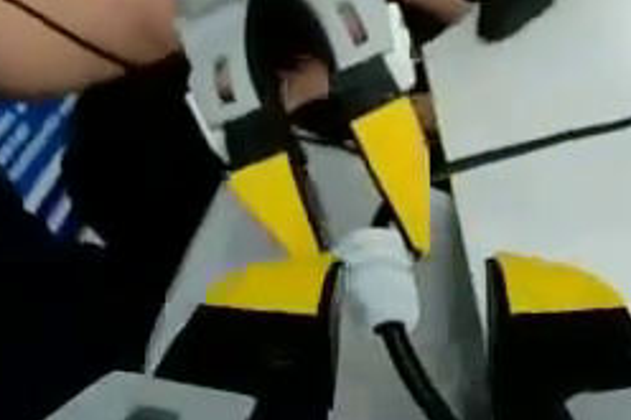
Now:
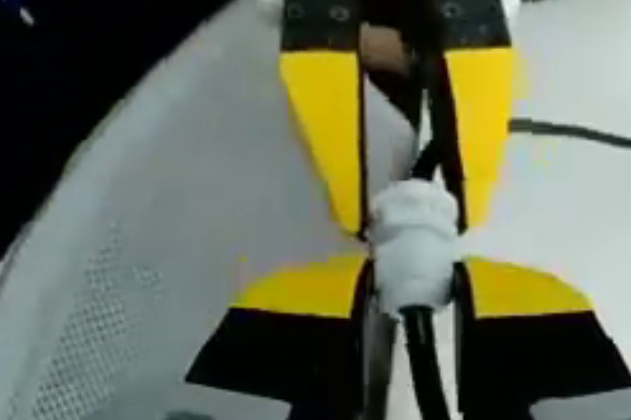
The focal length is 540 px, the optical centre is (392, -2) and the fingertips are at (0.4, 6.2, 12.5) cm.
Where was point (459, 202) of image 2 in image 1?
[403, 235]
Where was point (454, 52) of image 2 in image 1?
[357, 120]
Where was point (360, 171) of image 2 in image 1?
[315, 238]
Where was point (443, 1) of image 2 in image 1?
[340, 85]
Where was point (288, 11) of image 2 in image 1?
[229, 142]
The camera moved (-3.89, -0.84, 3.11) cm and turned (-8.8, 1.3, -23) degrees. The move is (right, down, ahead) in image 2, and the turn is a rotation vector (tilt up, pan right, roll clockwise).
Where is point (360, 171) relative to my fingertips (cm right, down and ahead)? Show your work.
Same point in image 1: (315, 238)
Lens distortion: too large to triangulate
Depth: about 14.5 cm
Right of the camera: about -0.9 cm
Down from the camera: about 4.8 cm
From the fingertips = (right, down, depth) - fingertips = (-0.9, 4.8, 14.5) - (0.4, 6.2, 12.5) = (-1.3, -1.4, 2.0) cm
Would the fingertips close on that exact spot? no
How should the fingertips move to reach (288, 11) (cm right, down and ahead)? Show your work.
Same point in image 1: (229, 142)
Lens distortion: too large to triangulate
Depth: about 15.4 cm
Right of the camera = (x - centre x) * depth / focal length = (288 - 392) * 15.4 / 540 = -3.0 cm
Down from the camera = (y - centre y) * depth / focal length = (11 - (-2)) * 15.4 / 540 = 0.4 cm
From the fingertips = (right, down, depth) - fingertips = (-3.0, 0.4, 15.4) - (0.4, 6.2, 12.5) = (-3.4, -5.8, 2.9) cm
Would the fingertips close on that exact spot? no
